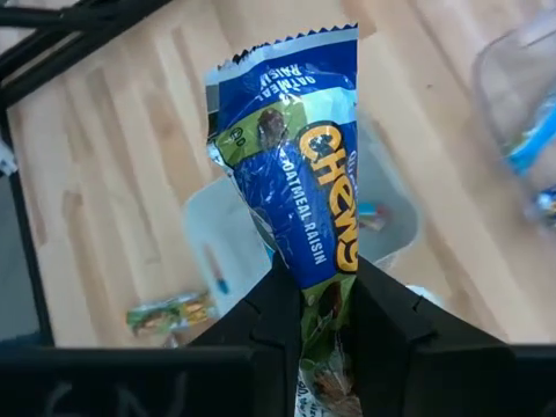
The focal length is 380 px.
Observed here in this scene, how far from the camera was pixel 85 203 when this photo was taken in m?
0.52

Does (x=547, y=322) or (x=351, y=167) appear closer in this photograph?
(x=351, y=167)

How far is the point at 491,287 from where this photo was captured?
35.0cm

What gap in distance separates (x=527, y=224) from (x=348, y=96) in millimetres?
348

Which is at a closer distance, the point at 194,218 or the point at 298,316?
the point at 298,316

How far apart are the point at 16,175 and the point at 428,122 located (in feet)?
1.90

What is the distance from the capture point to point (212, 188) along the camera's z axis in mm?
368

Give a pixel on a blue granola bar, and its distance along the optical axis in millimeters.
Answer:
(297, 162), 79 millimeters

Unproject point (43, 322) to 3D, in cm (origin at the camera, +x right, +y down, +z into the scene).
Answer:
(-31.5, 15.3, 51.6)

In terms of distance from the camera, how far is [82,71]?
0.56 metres

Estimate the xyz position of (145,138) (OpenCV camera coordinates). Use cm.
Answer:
(-17.6, -9.3, 50.8)

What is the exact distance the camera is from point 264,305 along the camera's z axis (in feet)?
0.24

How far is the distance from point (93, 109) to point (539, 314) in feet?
1.95

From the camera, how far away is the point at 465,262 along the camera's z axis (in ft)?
1.18

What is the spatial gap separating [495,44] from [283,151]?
41.0cm

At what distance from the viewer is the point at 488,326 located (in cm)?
34.6

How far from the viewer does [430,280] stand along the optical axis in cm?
36.8

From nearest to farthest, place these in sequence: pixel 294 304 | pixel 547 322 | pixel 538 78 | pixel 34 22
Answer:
1. pixel 294 304
2. pixel 547 322
3. pixel 538 78
4. pixel 34 22
